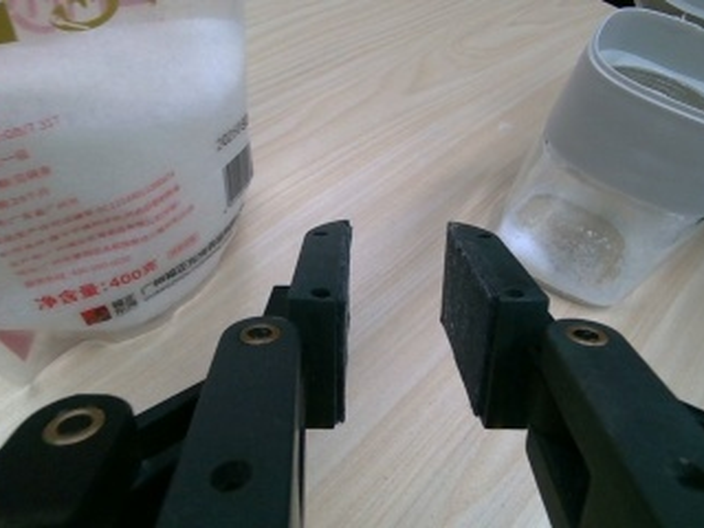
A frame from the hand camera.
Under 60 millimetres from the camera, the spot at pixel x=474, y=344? nope
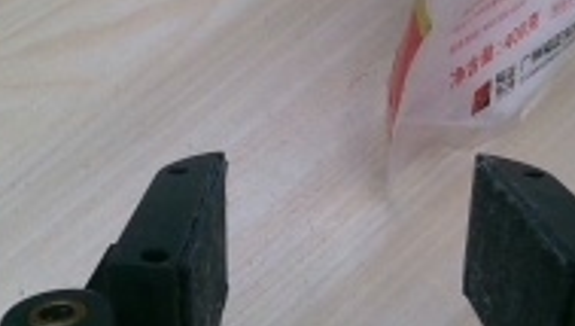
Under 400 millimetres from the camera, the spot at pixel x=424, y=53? yep
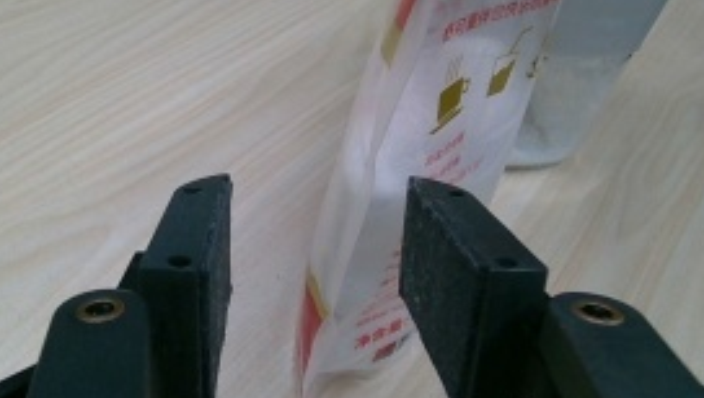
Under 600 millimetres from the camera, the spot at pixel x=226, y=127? yep
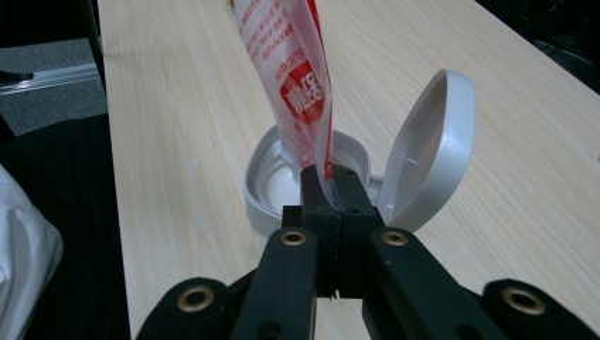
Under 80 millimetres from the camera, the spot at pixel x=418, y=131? nope
